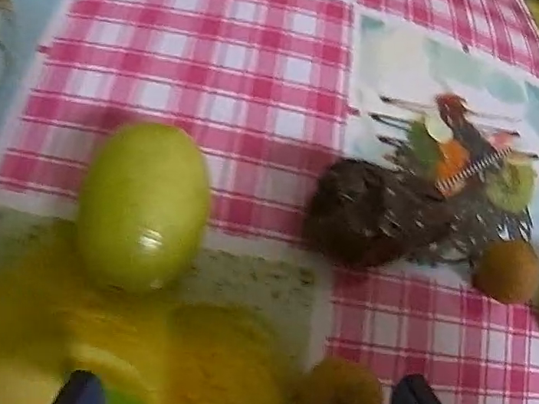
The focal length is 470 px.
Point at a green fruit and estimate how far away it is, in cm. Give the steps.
Pixel: (143, 200)
Opposite edges: (122, 289), (163, 125)
Size in pixels = √((163 − 122)² + (289 − 125)²) = 169 px
Physical size ≈ 4.8 cm
Distance = focal length × physical size / size in pixels = 470 × 4.8 / 169 = 13.3 cm
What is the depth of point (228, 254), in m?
0.158
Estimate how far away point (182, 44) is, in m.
0.178
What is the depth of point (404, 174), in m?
0.155
